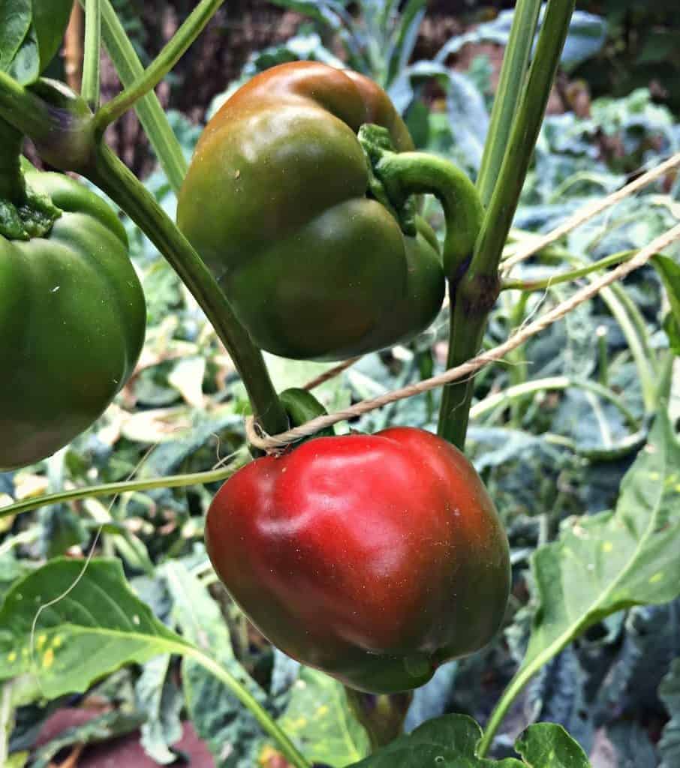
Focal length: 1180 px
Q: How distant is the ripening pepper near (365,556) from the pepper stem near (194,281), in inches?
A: About 3.3 in apart.
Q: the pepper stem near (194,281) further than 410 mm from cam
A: No.
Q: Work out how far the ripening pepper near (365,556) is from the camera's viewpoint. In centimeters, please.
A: Estimated at 30.5 cm.
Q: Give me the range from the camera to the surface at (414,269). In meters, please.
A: It's about 0.336 m away.
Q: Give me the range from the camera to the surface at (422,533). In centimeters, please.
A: It's roughly 30.8 cm from the lens.
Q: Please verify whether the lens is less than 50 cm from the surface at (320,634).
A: Yes.
